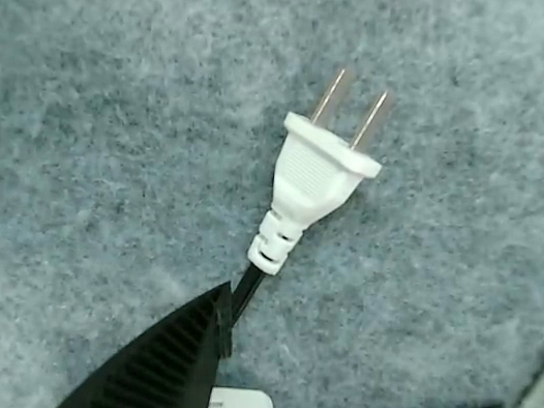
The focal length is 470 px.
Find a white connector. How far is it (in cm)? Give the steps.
Pixel: (321, 167)
Edges: (284, 142), (344, 202)
Apparent span = √((344 − 284)² + (202 − 142)²) = 85 px
Actual span ≈ 2.1 cm
Depth = focal length × actual span ÷ apparent span = 470 × 2.1 ÷ 85 = 11.6 cm
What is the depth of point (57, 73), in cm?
11.9
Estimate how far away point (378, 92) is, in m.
0.118
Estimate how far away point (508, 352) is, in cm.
13.4
